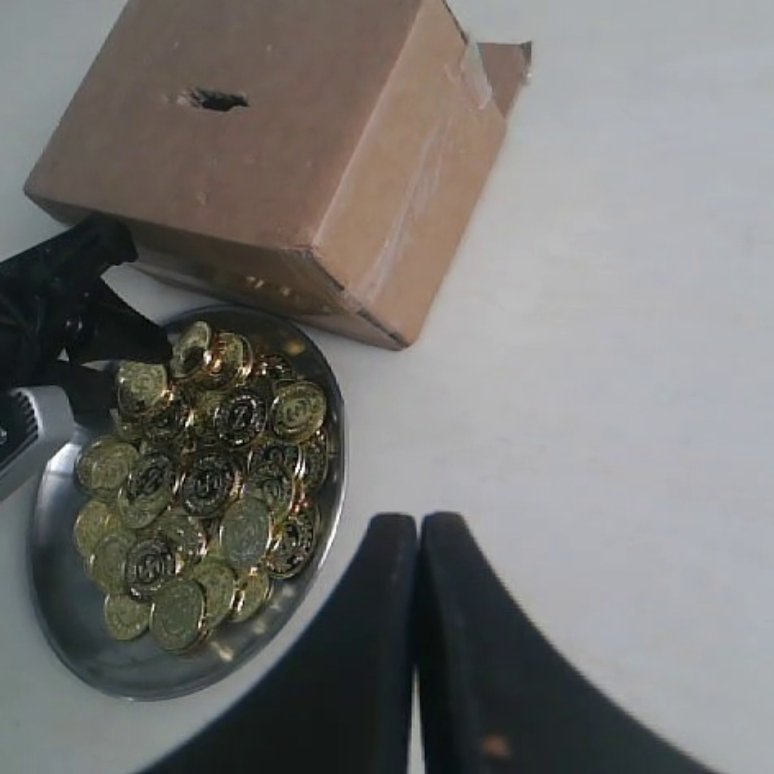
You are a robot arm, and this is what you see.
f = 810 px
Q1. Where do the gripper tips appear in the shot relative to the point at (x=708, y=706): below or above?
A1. above

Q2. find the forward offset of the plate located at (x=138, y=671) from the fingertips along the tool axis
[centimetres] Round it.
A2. 22

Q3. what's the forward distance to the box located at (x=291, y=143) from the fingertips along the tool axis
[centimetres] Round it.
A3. 26

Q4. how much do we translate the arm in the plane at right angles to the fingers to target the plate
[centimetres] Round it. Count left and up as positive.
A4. [+13, -22]

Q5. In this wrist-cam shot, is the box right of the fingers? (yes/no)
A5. no

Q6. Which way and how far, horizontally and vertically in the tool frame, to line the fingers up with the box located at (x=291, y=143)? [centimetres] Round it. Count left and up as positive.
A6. [+5, +3]

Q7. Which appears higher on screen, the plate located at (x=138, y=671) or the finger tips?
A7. the finger tips

